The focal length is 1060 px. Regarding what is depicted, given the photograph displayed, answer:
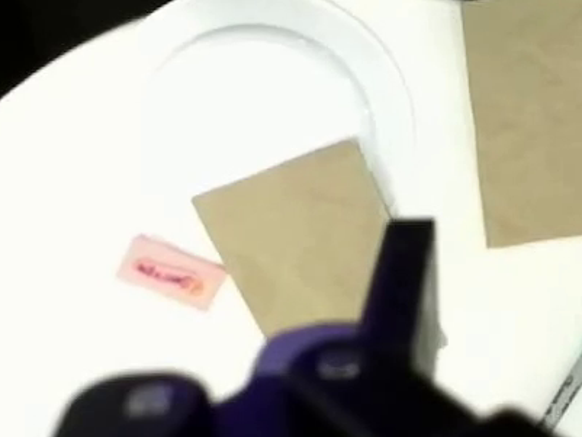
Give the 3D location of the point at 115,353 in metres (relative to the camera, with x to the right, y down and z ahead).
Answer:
(-0.107, 0.085, 0.726)

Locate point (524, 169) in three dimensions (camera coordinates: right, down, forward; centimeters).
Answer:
(14.7, -3.1, 66.1)

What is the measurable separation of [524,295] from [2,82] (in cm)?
92.5

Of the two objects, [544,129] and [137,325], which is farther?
[137,325]

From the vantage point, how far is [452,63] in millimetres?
641

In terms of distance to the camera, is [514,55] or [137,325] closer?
[514,55]

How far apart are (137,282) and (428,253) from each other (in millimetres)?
570

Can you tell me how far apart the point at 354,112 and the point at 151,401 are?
549mm

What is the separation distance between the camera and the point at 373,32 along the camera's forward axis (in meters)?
0.64

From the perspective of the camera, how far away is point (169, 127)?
663 millimetres

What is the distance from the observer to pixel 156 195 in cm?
68.2

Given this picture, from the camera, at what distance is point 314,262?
27.11 inches

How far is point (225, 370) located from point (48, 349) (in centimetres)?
10.9

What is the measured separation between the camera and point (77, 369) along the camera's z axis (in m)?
0.73

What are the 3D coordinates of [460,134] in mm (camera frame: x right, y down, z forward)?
(105, -52, 658)

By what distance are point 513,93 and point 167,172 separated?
0.21 meters

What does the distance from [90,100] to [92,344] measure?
0.16 metres

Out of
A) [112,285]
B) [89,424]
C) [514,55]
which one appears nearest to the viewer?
[89,424]

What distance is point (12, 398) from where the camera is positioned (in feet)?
2.44

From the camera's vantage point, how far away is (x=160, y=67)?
25.58 inches

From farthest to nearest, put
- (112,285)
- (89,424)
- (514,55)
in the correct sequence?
1. (112,285)
2. (514,55)
3. (89,424)

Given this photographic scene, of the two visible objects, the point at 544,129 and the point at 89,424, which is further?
the point at 544,129

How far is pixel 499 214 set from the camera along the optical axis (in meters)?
0.68
